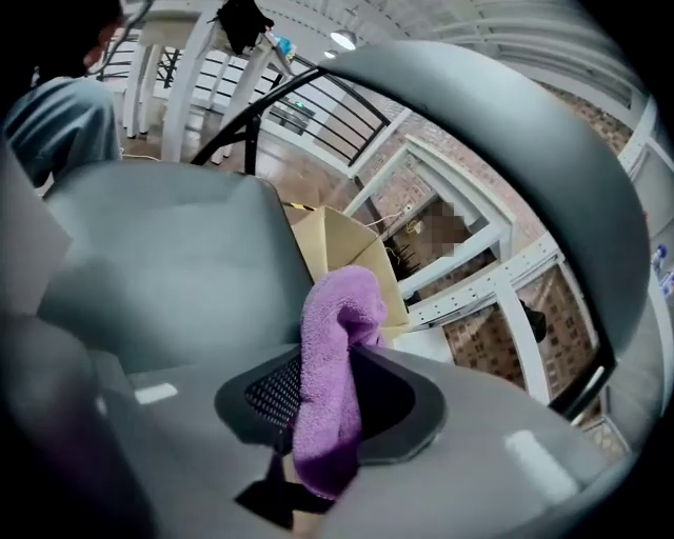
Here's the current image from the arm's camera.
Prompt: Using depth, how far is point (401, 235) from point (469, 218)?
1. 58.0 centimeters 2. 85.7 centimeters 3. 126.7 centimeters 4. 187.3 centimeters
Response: 2

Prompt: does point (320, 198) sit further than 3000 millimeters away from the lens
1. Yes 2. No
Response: 2

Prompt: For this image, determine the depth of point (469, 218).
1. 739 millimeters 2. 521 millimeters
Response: 2

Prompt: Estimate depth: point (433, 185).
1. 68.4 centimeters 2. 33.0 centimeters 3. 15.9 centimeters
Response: 1

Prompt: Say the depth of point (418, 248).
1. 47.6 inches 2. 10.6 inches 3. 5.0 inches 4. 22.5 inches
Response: 1

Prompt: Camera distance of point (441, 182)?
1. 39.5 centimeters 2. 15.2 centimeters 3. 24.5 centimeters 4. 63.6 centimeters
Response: 4

